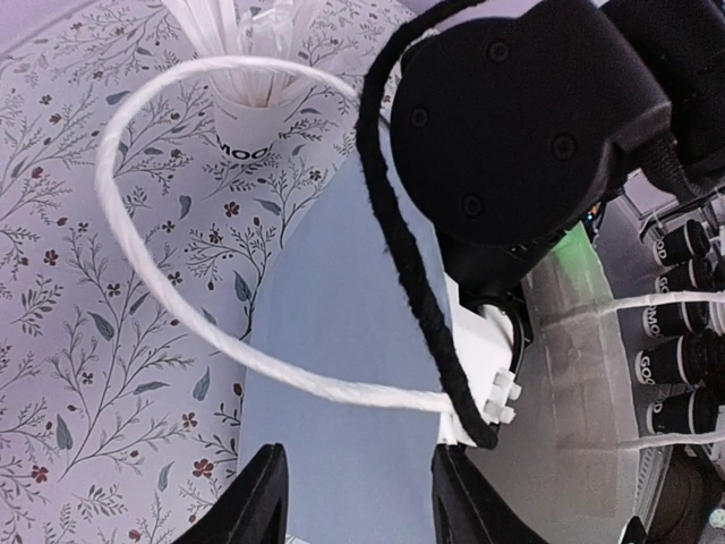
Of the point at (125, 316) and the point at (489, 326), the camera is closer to the point at (489, 326).
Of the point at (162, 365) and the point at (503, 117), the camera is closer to the point at (503, 117).
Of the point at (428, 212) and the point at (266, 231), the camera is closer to the point at (428, 212).
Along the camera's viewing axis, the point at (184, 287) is 34.1 cm out.
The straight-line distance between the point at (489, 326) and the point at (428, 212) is 9.2 cm.
